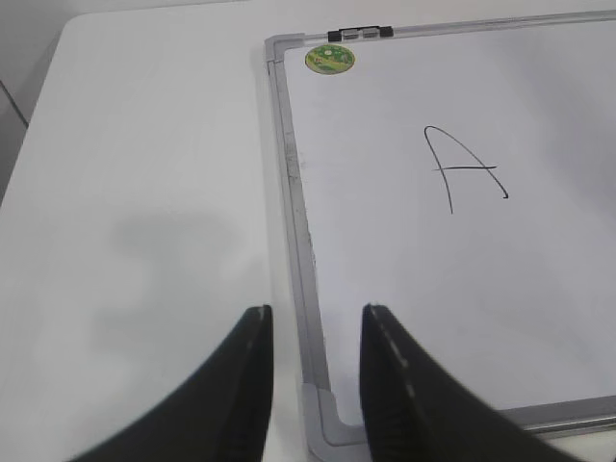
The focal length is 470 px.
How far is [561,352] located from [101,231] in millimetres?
356

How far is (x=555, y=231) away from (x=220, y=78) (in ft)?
1.20

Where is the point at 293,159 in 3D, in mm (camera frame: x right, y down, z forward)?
(-14, -52, 439)

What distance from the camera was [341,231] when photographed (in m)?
0.39

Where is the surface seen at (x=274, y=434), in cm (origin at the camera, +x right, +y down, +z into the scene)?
(-2.0, 13.4, 29.2)

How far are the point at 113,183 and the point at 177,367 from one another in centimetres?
18.8

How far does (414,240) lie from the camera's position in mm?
382

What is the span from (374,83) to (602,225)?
255 millimetres

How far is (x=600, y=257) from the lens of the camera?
372 millimetres

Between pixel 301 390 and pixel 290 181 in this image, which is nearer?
pixel 301 390

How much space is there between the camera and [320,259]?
37.1 cm

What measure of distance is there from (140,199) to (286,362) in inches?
7.69

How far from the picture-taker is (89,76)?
1.716ft

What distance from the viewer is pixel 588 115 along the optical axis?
475 mm

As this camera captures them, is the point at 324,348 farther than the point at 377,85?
No

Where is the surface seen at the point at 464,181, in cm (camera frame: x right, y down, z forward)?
(13.9, -3.0, 42.1)

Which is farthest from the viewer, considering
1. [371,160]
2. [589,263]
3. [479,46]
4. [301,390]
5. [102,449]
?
[479,46]

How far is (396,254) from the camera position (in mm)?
373

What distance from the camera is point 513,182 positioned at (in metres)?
0.42

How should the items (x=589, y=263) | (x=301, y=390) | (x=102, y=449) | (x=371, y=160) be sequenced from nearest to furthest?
(x=102, y=449) < (x=301, y=390) < (x=589, y=263) < (x=371, y=160)

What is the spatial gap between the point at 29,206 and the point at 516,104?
468 millimetres

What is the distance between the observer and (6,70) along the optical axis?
679mm

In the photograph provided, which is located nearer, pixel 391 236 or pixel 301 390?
pixel 301 390
